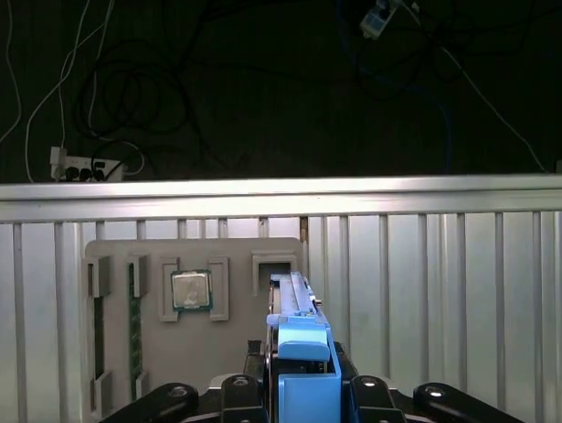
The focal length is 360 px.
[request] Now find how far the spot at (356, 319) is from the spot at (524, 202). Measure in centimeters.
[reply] 20.9 centimeters
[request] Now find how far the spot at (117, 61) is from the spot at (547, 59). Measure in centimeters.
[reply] 145.5 centimeters
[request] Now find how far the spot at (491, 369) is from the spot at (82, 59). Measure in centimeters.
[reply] 135.6 centimeters
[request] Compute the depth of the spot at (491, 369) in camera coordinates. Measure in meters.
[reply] 0.367 meters
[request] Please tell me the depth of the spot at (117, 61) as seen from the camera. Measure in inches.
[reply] 46.4 inches
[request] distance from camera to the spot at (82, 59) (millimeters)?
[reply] 1175 millimeters
